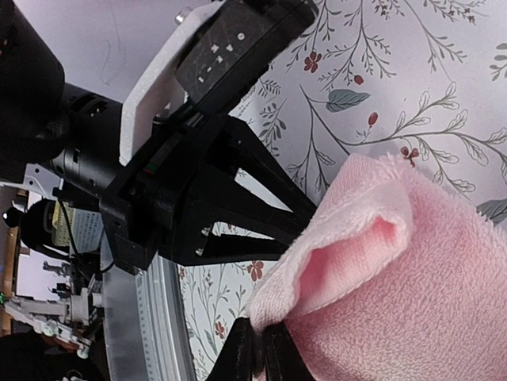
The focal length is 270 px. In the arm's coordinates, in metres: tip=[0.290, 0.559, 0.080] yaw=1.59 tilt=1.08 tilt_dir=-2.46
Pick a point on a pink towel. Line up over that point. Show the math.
Pink towel: pixel (388, 291)
Where the gripper would land: (349, 305)
Offset right in the picture ≈ 0.036 m
Offset up in the picture ≈ 0.009 m
Picture right, in the arm's axes = (cos(yaw), sin(yaw)) = (cos(1.59), sin(1.59)) = (-0.019, 1.000)
Picture up, in the arm's axes = (-sin(yaw), cos(yaw)) = (-1.000, -0.019)
Move = offset right × picture right + offset up × picture up = 0.036 × (-0.019, 1.000) + 0.009 × (-1.000, -0.019) = (-0.010, 0.036) m
Target = tip + move = (0.290, 0.559) + (-0.010, 0.036) = (0.280, 0.595) m
Distance to move = √((-0.010)² + 0.036²) = 0.037 m
Lined up before moving (within 0.02 m)? 0.037 ≥ 0.02, so no
